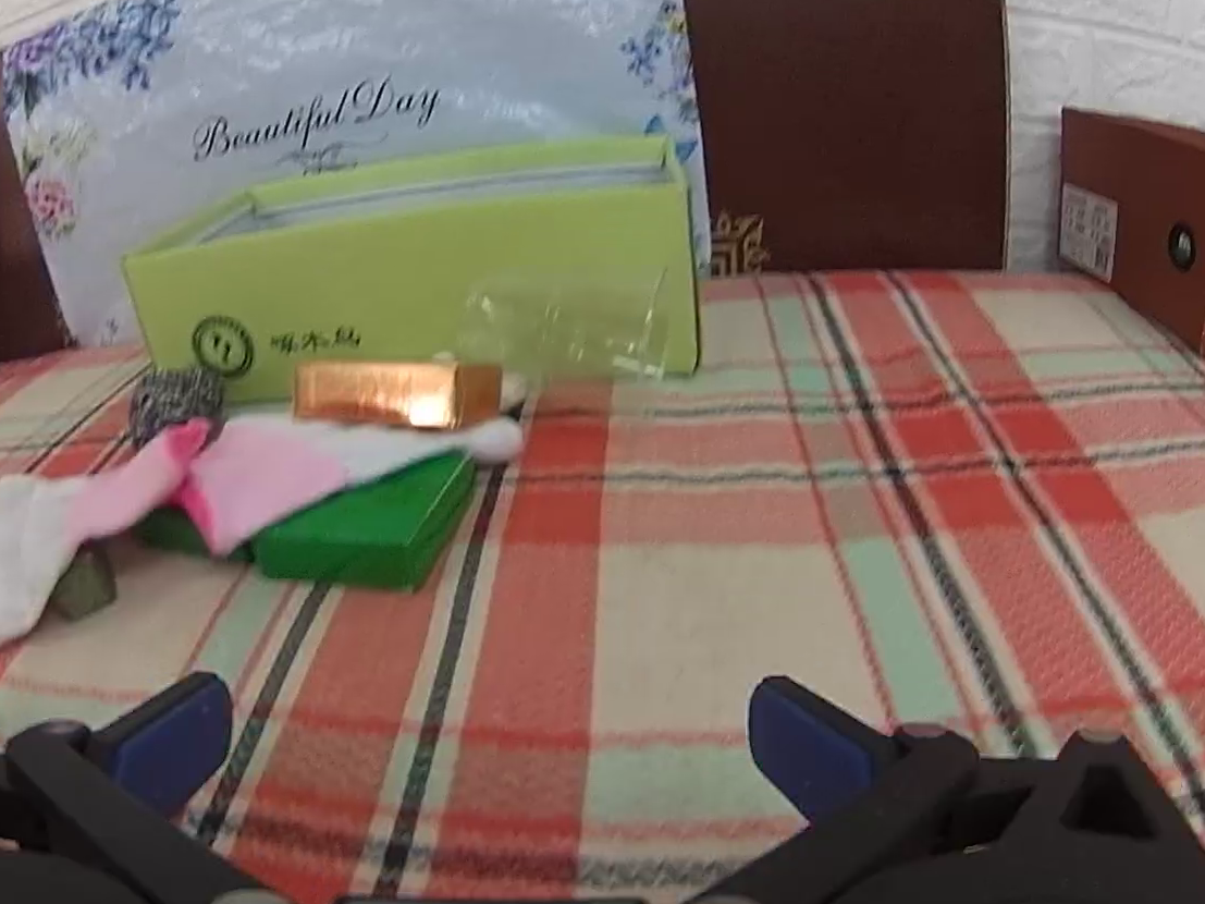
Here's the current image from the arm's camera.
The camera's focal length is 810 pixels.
Within the frame, could more equal-width items be lined up side by side to the left of the green box at <372, 536> than to its right?
no
A hand reaching in from which edge of the photo is less likely to knock the green box at <372, 536>, left or right?
right
